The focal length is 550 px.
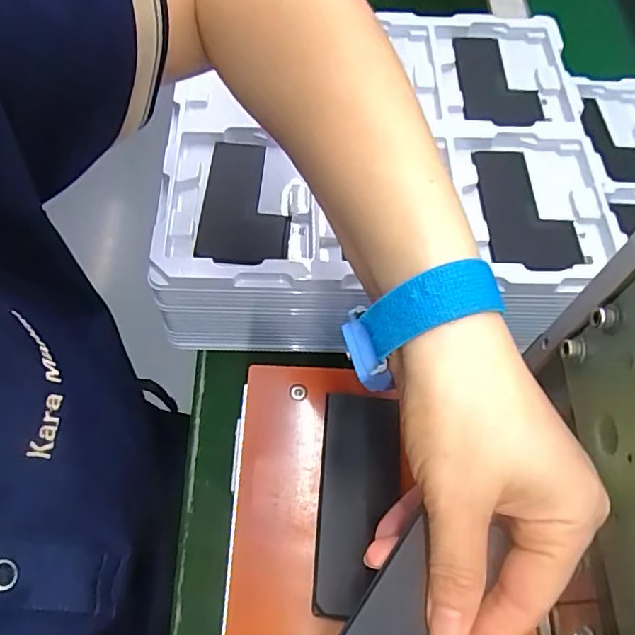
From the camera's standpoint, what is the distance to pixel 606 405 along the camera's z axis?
21.2 centimetres

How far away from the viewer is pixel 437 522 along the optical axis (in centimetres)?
18.7

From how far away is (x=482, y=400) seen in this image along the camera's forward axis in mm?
176

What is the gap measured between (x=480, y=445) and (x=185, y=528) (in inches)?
9.90

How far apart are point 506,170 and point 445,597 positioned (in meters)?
0.338

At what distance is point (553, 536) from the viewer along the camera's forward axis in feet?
0.592

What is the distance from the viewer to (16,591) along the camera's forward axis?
0.665 ft

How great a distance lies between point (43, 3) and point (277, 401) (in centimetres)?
20.1

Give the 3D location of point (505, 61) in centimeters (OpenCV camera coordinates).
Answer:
(16.3, -22.2, 50.8)

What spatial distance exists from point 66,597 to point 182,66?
0.836 ft

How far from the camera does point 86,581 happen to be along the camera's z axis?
22.8 centimetres

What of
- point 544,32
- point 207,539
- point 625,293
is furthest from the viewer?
point 544,32

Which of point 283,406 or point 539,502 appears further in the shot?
point 283,406

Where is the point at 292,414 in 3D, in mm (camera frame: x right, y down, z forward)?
(-14, 52, 287)

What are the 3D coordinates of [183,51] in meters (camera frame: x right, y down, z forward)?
(-0.066, -0.128, 0.273)

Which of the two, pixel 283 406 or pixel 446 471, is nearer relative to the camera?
pixel 446 471

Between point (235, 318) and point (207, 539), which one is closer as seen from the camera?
point (207, 539)

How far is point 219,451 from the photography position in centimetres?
38.4

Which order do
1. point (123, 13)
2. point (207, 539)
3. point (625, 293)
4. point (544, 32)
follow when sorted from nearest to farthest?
point (625, 293), point (123, 13), point (207, 539), point (544, 32)

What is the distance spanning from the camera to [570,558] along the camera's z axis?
179 millimetres

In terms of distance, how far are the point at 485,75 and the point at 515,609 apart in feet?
1.445

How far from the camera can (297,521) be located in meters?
0.259

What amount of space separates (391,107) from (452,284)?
7.4 centimetres
